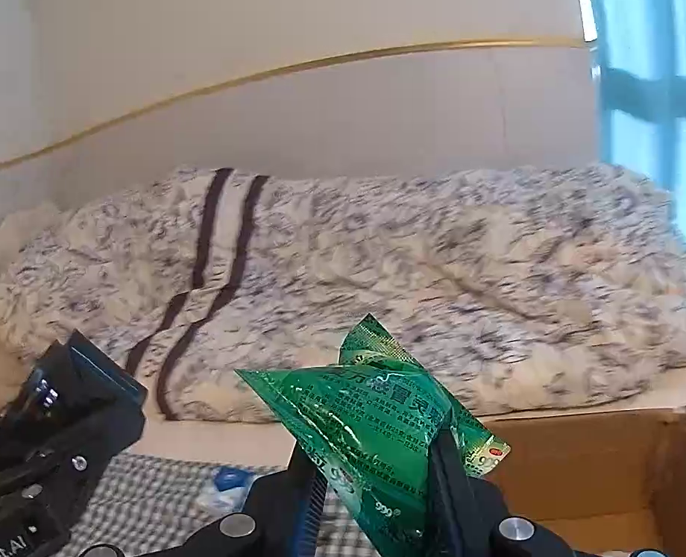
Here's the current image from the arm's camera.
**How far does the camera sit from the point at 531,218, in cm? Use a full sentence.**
The point at 531,218 has a depth from the camera of 79.2 centimeters.

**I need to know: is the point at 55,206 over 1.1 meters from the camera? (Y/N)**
Y.

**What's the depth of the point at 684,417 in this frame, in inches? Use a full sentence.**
From the lens, the point at 684,417 is about 12.6 inches away.

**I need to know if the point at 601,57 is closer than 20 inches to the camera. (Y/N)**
N.

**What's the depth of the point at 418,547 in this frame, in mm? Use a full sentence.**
From the viewpoint of this photo, the point at 418,547 is 93 millimeters away.

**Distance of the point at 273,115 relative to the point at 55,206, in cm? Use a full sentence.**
The distance separating the point at 55,206 and the point at 273,115 is roughly 104.2 centimeters.

